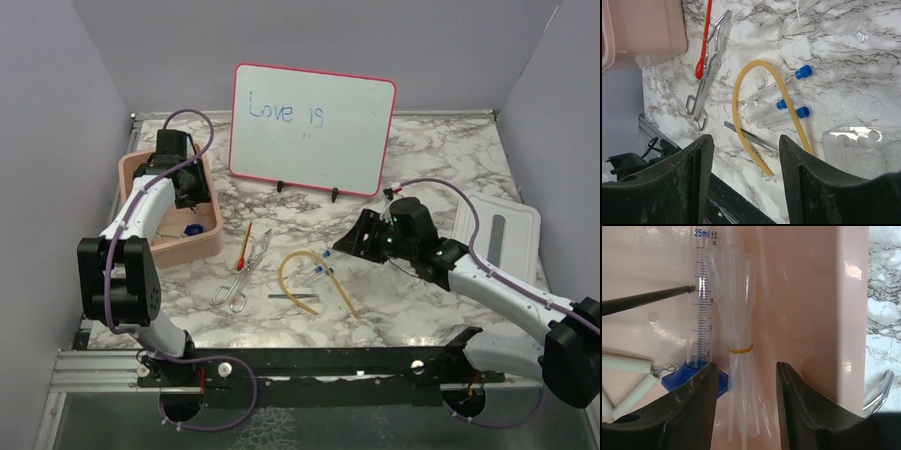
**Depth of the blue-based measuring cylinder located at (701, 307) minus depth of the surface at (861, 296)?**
12.1 cm

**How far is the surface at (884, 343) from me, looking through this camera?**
26.0 cm

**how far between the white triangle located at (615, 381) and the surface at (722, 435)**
10.7 cm

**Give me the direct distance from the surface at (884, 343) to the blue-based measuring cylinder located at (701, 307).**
18.2 cm

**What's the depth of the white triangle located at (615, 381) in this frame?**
23.5 cm

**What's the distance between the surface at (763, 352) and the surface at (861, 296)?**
13.7 cm

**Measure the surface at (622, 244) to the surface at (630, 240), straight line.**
0.7 cm

